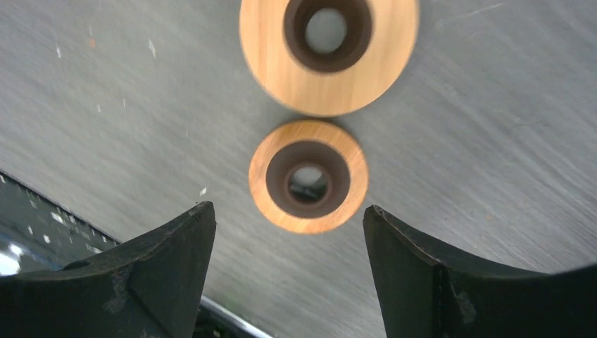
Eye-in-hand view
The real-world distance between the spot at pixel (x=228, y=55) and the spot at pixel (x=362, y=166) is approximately 13.8 cm.
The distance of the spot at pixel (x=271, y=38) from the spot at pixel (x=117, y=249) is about 16.8 cm.
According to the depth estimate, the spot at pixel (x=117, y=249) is 9.0 cm from the camera.
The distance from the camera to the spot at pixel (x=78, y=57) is 24.2 cm.
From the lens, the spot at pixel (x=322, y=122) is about 23.8 cm away.
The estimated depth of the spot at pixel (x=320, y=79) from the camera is 21.5 cm.
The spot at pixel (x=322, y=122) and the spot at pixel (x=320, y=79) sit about 3.6 cm from each other.
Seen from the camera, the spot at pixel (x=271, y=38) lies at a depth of 20.8 cm.
